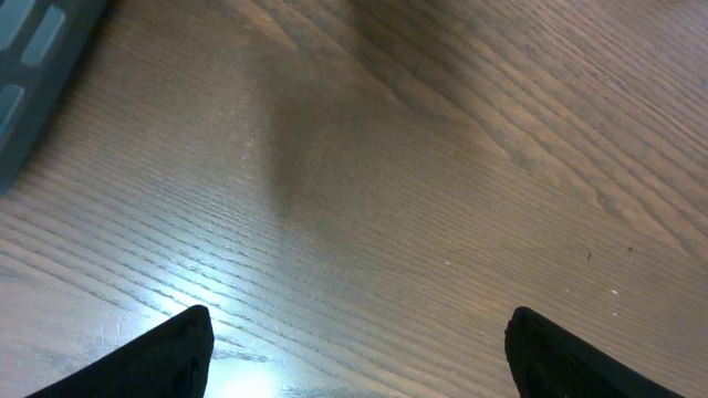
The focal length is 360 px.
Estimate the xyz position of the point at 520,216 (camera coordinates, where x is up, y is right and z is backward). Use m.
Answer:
(-0.012, 0.118, -0.259)

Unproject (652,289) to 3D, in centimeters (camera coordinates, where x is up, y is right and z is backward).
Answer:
(-7.2, 23.8, -28.7)

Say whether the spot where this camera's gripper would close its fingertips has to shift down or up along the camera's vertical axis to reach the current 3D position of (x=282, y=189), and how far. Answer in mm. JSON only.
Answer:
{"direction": "up", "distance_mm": 40}

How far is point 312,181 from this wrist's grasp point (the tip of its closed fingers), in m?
0.14

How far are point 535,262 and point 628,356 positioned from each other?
0.394ft

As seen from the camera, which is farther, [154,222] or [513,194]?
[513,194]

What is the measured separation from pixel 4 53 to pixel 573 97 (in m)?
0.32

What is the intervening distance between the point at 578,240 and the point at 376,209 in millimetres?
160

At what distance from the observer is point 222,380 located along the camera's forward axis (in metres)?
0.22

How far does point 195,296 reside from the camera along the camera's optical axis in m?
0.22

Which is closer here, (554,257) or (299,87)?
(299,87)

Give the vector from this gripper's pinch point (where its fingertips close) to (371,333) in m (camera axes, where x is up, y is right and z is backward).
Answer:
(-0.056, 0.010, -0.146)

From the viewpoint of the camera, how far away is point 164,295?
0.700ft

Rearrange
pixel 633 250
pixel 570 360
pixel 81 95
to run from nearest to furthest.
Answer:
pixel 570 360, pixel 81 95, pixel 633 250

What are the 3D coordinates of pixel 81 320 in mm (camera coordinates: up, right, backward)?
(-69, -159, -205)

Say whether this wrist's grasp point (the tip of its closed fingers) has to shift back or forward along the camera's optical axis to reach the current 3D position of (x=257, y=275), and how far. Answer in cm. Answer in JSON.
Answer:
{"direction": "forward", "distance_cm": 12.9}

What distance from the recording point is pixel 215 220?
8.55 inches

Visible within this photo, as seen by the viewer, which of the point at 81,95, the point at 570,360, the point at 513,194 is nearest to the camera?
the point at 570,360

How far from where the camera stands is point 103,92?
0.20m

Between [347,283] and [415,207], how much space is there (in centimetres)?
6.8

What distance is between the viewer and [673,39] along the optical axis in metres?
0.28

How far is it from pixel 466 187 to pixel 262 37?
0.538 ft

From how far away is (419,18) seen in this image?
0.24m

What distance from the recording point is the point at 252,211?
22.1cm

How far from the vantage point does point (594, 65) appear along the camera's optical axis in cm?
26.5

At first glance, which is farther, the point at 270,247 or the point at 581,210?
the point at 581,210

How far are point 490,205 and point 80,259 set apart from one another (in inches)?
10.21
